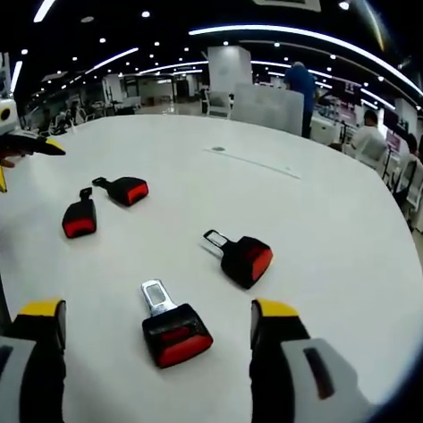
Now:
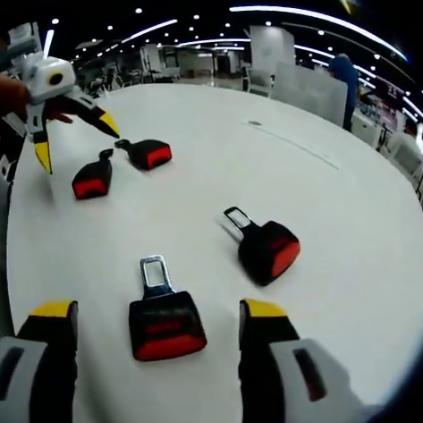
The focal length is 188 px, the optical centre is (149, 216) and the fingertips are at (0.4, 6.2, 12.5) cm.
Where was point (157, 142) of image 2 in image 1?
[134, 179]
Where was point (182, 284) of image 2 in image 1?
[180, 300]
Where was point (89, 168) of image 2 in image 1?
[74, 208]
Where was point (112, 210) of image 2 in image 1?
[103, 246]
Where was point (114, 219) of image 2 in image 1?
[106, 254]
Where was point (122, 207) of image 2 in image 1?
[111, 242]
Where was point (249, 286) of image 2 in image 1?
[237, 291]
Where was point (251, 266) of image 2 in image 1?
[234, 275]
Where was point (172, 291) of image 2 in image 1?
[174, 306]
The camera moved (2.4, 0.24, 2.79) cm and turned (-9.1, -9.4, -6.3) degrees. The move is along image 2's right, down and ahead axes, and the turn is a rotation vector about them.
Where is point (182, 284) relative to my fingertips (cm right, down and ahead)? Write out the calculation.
In image 1: (180, 300)
Lens distortion: small
Corrected for the turn = (180, 300) rotated by (9.1, 9.4, 6.3) degrees = (202, 273)
Shift in x = 202 − 182 = 20 px
Pixels from centre = 202 − 149 = 53 px
Depth = (focal length × move right − pixels from centre × move ahead) / shift = (188 × 2.4 − 53 × 2.79) / 20 = (451.2 − 147.87) / 20 = 303.33 / 20 = 15.2 cm
Right of the camera ≈ 2.8 cm
Down from the camera ≈ 5.8 cm
From the fingertips = (right, down, depth) − fingertips = (2.8, 5.8, 15.2) − (0.4, 6.2, 12.5) = (2.4, -0.4, 2.7) cm
Would closing now pinch that exact spot? no
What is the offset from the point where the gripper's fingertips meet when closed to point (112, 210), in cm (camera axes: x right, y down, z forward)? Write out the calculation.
In image 1: (103, 246)
Lens distortion: small
Corrected for the turn = (103, 246) rotated by (9.1, 9.4, 6.3) degrees = (134, 212)
Shift in x = 134 − 112 = 22 px
Pixels from centre = 134 − 149 = -15 px
Depth = (focal length × move right − pixels from centre × move ahead) / shift = (188 × 2.4 − (-15) × 2.79) / 22 = (451.2 − (-41.85)) / 22 = 493.05 / 22 = 22.4 cm
Right of the camera = (x − centre x) × depth / focal length = (112 − 149) × 22.4 / 188 = -4.4 cm
Down from the camera = (y − centre y) × depth / focal length = (210 − 216) × 22.4 / 188 = -0.7 cm
From the fingertips = (right, down, depth) − fingertips = (-4.4, -0.7, 22.4) − (0.4, 6.2, 12.5) = (-4.8, -6.9, 9.9) cm
Would closing now pinch that exact spot? no
